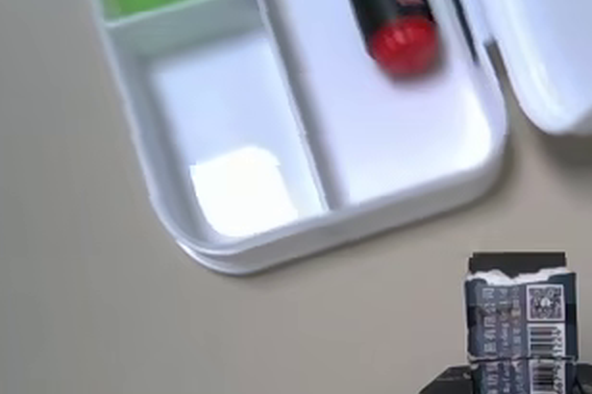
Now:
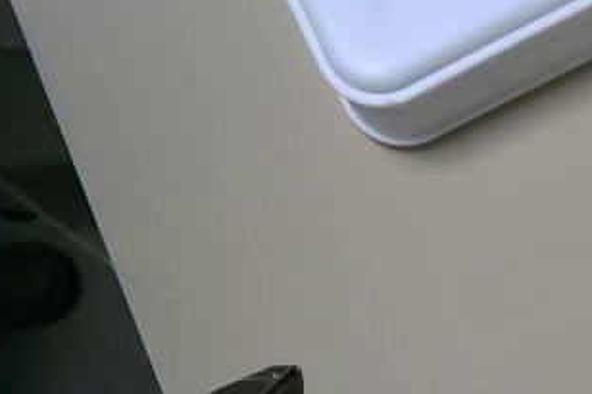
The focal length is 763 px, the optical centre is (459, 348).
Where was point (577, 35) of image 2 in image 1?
[422, 202]
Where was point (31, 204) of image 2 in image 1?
out of view
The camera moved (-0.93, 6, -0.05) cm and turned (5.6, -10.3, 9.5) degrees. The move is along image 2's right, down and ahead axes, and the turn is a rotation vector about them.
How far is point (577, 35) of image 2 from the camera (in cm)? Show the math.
Match in image 1: (422, 202)
Lens distortion: small
With the camera's turn undone = (422, 202) rotated by (-5.6, 10.3, -9.5) degrees = (541, 274)
Disparity in y = 274 - 35 = 239 px
Pixels from centre = 274 - 348 = -74 px
Depth = (focal length · move down - pixels from centre · move ahead) / disparity = (763 · 6 - (-74) · (-0.05)) / 239 = (4578 - 3.7) / 239 = 4574.3 / 239 = 19.1 cm
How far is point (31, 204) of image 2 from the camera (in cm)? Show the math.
Match in image 1: out of view, so can't triangulate
Estimated depth ≈ 43.0 cm
